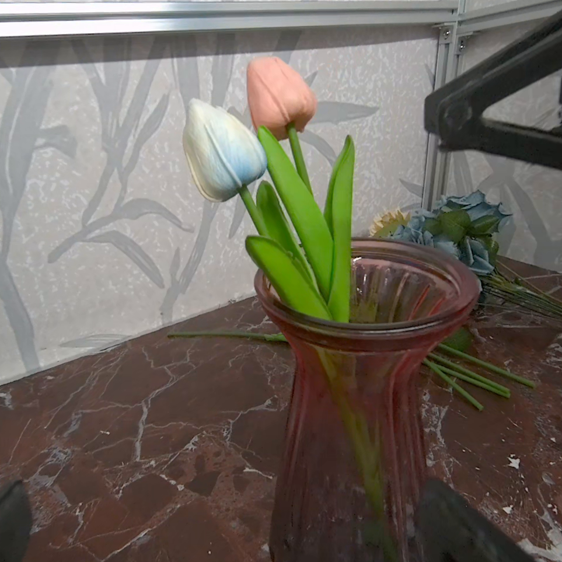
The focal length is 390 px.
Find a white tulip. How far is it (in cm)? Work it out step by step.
Location: (227, 158)
Opposite edges: (188, 106), (244, 187)
Size in the image = √((244 − 188)² + (187 − 106)²) = 98 px
True size ≈ 4.2 cm
Depth = focal length × true size ÷ size in the image = 390 × 4.2 ÷ 98 = 16.7 cm
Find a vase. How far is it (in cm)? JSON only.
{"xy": [344, 540], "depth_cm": 21.0}
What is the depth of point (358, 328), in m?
0.151
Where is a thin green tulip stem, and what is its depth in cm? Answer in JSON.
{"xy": [460, 353], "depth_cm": 47.1}
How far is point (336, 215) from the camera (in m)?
0.218
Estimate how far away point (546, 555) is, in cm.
27.4
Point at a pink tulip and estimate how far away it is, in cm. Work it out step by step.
Location: (281, 97)
Opposite edges: (273, 56), (287, 125)
Size in the image = √((287 − 273)² + (125 − 56)²) = 70 px
True size ≈ 3.7 cm
Depth = focal length × true size ÷ size in the image = 390 × 3.7 ÷ 70 = 20.6 cm
